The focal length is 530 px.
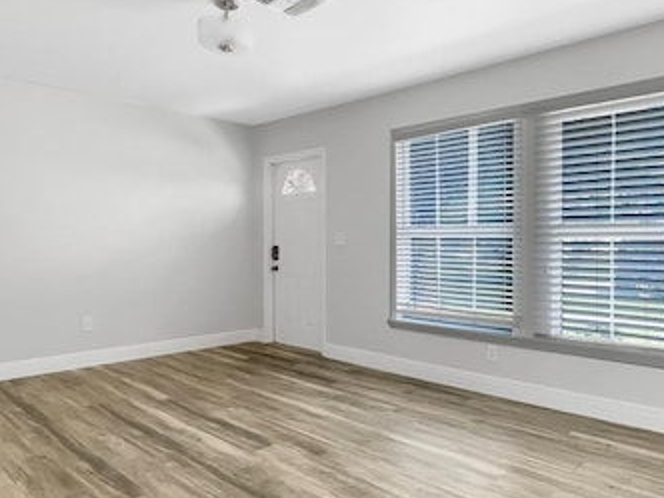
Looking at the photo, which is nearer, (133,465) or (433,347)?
(133,465)

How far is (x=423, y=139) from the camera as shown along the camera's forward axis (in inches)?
174

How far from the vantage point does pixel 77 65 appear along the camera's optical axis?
423 centimetres

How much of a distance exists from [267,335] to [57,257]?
7.48 ft

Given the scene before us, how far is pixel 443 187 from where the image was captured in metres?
4.29

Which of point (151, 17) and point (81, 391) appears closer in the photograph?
point (151, 17)

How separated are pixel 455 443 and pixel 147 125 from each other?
13.9 feet

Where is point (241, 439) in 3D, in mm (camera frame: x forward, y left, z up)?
(3125, 514, -1121)

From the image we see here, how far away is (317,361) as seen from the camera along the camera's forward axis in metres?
5.10

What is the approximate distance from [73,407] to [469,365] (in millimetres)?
2878

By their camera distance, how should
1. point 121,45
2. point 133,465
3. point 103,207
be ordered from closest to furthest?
point 133,465, point 121,45, point 103,207

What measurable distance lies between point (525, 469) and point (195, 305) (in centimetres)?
404

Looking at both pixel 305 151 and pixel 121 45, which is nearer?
pixel 121 45

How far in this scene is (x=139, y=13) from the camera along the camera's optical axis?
10.5ft

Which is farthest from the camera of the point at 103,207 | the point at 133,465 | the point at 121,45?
the point at 103,207

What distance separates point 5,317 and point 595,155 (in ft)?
15.6

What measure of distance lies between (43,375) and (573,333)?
4310 millimetres

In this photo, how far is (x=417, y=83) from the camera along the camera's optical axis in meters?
4.41

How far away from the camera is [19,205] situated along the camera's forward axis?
470cm

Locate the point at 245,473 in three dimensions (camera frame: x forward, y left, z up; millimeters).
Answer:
(2654, 418, -1125)

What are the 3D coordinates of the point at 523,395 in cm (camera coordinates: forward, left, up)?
(363, -139, -105)

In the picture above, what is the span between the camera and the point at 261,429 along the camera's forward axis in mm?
3280

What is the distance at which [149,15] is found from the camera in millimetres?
3238
